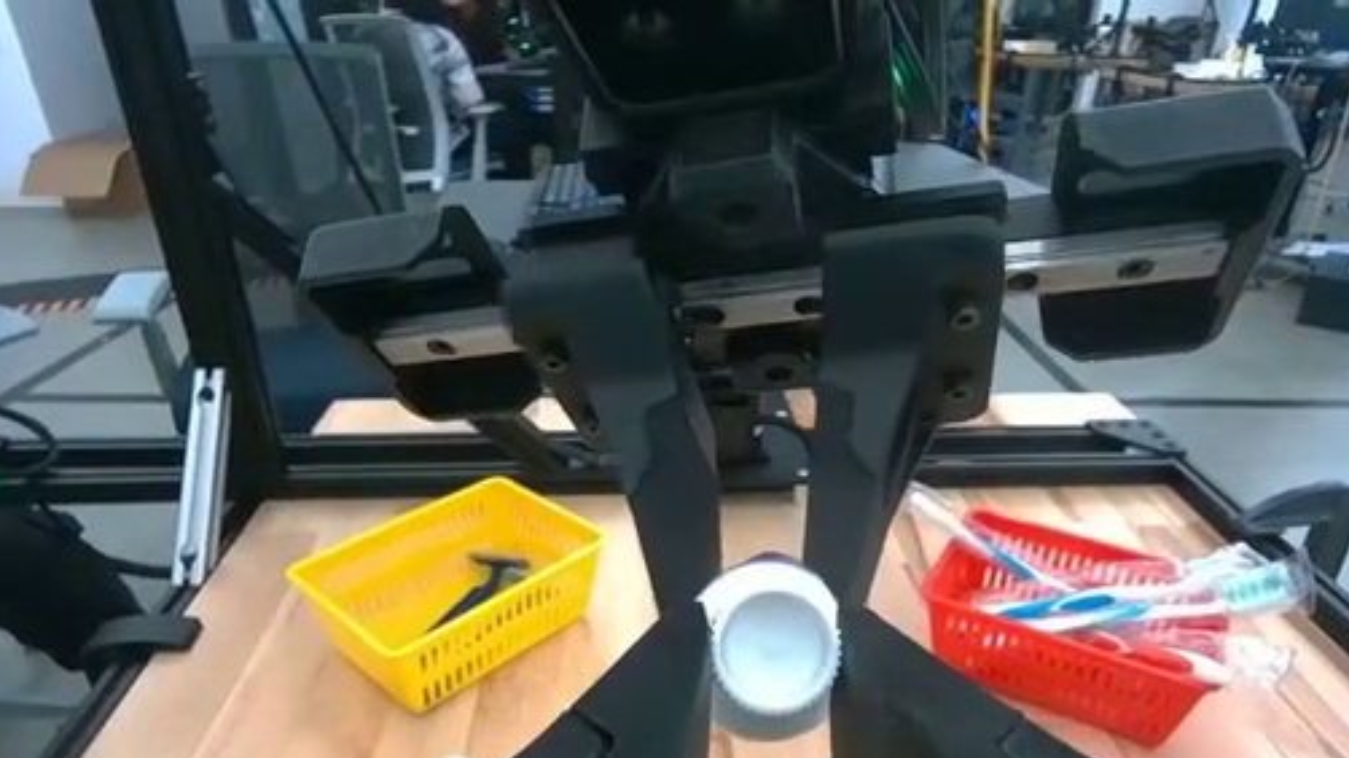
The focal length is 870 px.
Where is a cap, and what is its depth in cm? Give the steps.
Position in the image: (769, 603)
Edges: (764, 557), (785, 739)
Apparent size = sqrt((785 - 764)^2 + (739 - 557)^2) = 183 px
Actual size ≈ 2.0 cm
Distance from the camera = focal length * actual size / apparent size = 870 * 2.0 / 183 = 9.5 cm
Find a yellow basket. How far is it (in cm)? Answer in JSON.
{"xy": [380, 587], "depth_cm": 52.8}
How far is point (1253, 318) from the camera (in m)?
3.84
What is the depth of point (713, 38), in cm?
14.7
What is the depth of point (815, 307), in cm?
17.9
